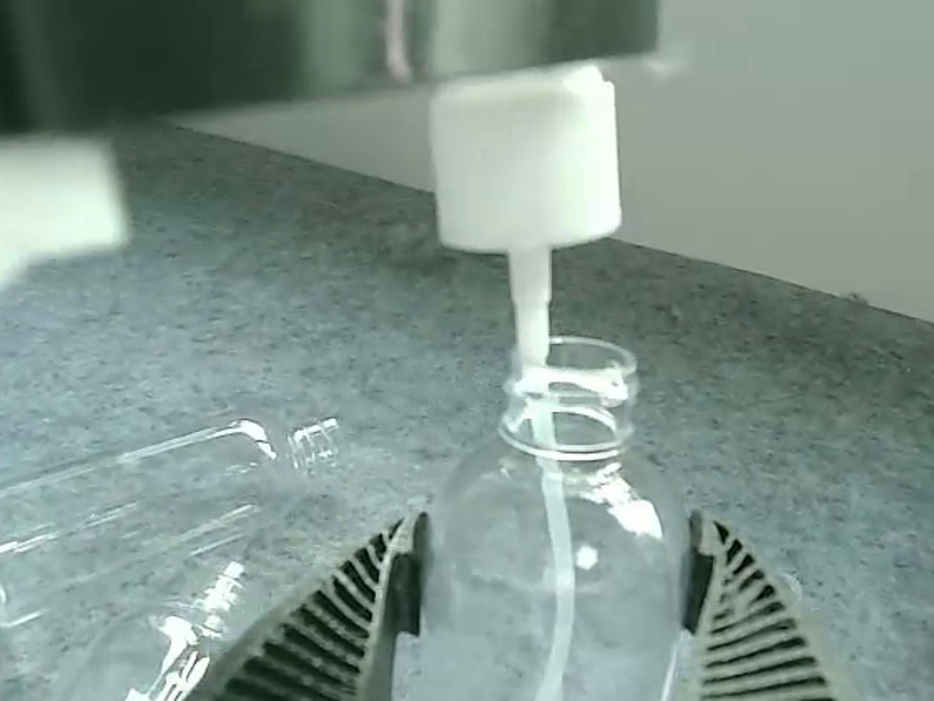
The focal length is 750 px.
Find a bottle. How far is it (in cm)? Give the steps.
Pixel: (554, 558)
Edges: (426, 558), (682, 566)
Size in pixels = √((682 - 426)² + (566 - 558)²) = 256 px
True size ≈ 3.8 cm
Distance from the camera = focal length · true size / size in pixels = 750 · 3.8 / 256 = 11.1 cm
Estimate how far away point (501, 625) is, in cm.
10.8
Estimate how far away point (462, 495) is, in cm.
11.3
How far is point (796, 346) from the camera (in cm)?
37.9
